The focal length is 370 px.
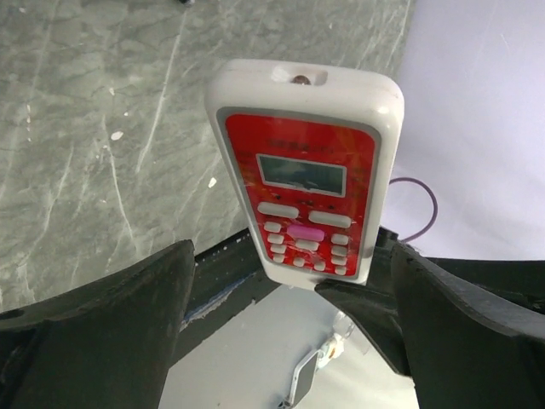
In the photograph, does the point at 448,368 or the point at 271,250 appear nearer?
the point at 448,368

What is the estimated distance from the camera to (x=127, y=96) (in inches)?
9.72

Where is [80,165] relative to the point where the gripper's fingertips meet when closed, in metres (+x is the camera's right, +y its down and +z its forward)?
(-0.127, -0.043, 0.092)

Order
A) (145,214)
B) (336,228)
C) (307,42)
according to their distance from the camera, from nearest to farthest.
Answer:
(336,228), (145,214), (307,42)

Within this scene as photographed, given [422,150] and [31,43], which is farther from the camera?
[422,150]

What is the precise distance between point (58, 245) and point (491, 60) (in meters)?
0.637

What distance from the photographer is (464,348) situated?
77 millimetres

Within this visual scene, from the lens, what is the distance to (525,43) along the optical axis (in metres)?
0.526

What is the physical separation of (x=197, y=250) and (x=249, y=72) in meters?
0.289

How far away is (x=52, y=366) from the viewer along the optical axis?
0.070m

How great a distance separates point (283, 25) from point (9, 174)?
0.807 ft

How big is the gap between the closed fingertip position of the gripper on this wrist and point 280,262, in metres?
0.025

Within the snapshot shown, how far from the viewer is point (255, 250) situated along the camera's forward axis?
449 millimetres

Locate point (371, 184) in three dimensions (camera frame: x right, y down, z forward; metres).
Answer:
(0.029, -0.006, 0.107)

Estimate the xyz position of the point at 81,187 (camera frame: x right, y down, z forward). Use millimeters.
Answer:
(-122, -11, 247)

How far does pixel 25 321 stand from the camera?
0.240 ft

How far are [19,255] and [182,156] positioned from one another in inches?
5.01

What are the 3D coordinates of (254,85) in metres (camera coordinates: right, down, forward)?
(-0.004, -0.030, 0.093)

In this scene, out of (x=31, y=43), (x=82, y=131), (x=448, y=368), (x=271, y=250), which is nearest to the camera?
(x=448, y=368)

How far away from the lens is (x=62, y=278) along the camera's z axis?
0.262 meters

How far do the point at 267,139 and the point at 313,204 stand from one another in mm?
31

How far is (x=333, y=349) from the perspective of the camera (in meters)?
0.878

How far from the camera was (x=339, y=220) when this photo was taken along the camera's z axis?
0.128 m

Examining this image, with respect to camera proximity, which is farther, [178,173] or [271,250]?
[178,173]

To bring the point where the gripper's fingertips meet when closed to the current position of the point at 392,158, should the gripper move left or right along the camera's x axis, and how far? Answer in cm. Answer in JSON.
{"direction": "right", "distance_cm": 2.4}

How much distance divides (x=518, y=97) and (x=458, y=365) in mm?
626

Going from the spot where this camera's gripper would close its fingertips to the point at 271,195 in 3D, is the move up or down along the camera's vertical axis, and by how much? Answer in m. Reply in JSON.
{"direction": "up", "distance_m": 0.021}
